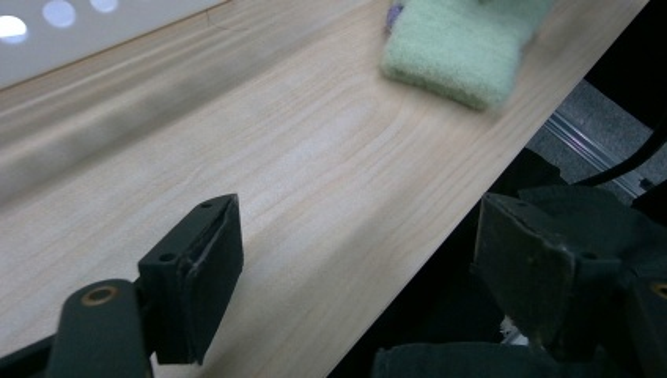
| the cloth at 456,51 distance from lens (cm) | 15 |
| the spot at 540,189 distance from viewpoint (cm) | 27 |
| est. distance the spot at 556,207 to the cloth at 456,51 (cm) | 18 |
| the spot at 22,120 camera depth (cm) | 12 |
